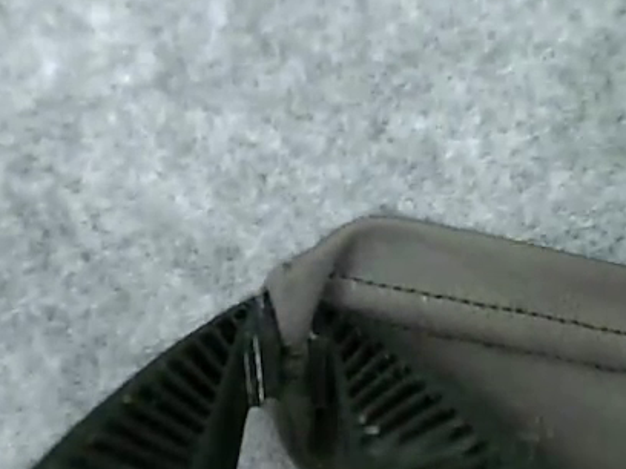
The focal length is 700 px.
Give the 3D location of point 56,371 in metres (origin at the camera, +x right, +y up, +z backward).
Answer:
(-0.046, -0.024, -0.127)

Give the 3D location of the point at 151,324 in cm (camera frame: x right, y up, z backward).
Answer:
(-2.9, -1.6, -12.5)

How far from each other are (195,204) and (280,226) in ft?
0.049

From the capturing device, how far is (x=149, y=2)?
105mm

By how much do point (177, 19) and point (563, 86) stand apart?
0.213 feet

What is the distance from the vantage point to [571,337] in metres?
0.126

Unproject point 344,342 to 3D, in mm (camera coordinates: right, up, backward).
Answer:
(5, -18, -116)

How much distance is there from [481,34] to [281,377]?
0.067 meters

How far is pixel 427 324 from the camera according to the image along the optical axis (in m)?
0.126

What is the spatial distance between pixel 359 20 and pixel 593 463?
9.2cm

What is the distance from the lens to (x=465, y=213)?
0.123 metres

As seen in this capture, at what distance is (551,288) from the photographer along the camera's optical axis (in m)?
0.125

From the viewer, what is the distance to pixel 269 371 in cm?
12.1

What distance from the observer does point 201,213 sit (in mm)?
120

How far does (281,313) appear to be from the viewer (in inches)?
4.80

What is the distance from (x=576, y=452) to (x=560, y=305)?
0.029 meters

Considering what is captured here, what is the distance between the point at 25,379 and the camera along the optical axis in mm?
127

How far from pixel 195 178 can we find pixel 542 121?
0.060 meters
